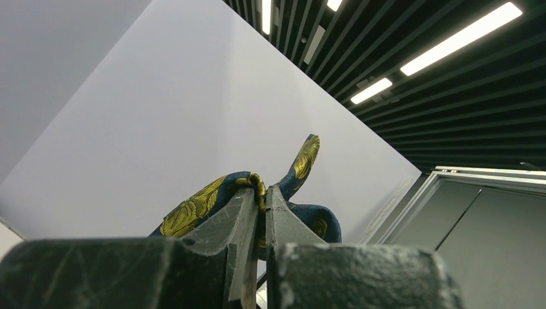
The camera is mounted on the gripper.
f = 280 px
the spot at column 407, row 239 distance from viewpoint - 380 cm.
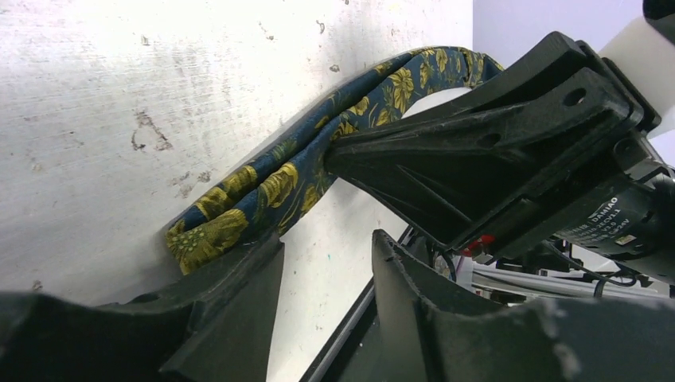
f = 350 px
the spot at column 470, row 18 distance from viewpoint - 57 cm.
